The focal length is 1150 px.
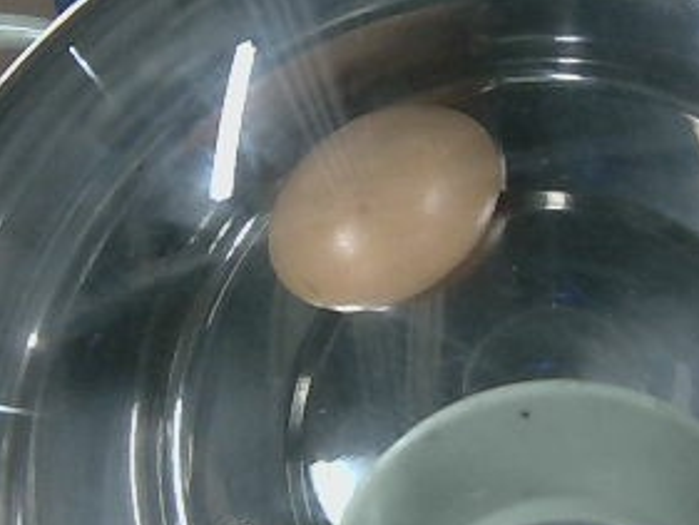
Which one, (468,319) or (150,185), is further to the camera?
(468,319)

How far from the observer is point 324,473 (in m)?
0.286

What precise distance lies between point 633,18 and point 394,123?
0.187 feet

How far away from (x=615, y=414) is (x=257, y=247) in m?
0.114

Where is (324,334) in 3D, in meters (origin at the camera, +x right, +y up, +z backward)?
(-0.006, -0.017, -0.283)

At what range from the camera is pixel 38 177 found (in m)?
0.220

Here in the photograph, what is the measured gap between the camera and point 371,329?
0.285 metres

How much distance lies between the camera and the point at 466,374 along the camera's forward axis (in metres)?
0.287

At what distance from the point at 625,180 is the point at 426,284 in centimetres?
5.5

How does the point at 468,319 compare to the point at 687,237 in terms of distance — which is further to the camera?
the point at 468,319

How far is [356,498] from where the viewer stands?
0.583ft

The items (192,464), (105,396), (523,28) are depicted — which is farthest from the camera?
(192,464)

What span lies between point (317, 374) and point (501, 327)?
4.7cm

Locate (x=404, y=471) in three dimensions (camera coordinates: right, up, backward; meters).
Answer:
(0.008, -0.031, -0.173)

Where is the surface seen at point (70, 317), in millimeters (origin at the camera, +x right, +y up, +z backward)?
(-55, -11, -237)

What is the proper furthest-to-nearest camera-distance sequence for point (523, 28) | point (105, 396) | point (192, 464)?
point (192, 464) → point (105, 396) → point (523, 28)

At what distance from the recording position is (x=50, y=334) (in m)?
0.235

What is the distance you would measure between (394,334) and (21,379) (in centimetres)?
9.1

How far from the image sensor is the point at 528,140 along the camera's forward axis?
0.251 metres

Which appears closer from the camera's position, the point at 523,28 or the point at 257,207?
the point at 523,28

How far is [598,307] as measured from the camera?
276 millimetres

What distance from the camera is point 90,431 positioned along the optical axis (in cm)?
25.0
